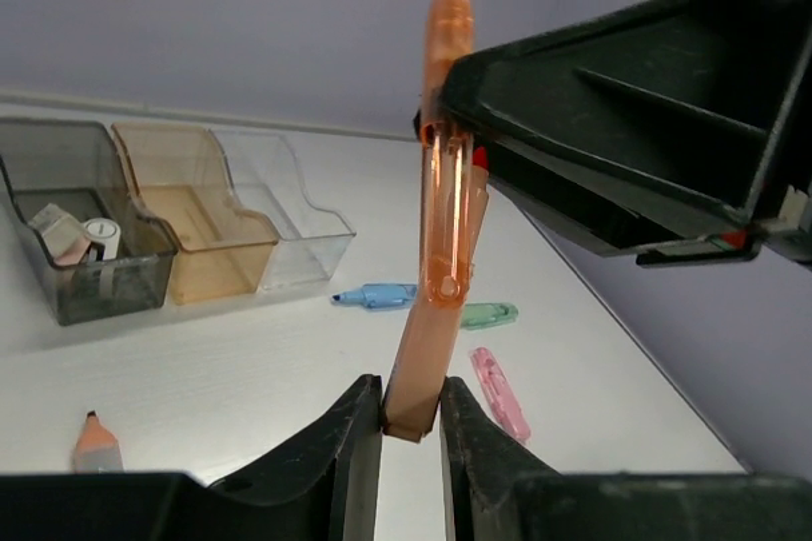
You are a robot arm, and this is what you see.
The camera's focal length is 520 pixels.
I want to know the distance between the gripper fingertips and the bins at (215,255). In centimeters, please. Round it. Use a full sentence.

Distance from the claw tips to the bins at (215,255) is estimated at 31 centimeters.

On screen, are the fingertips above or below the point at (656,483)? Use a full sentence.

In the image, the fingertips are above the point at (656,483).

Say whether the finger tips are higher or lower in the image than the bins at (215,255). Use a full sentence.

In the image, the finger tips appear lower than the bins at (215,255).

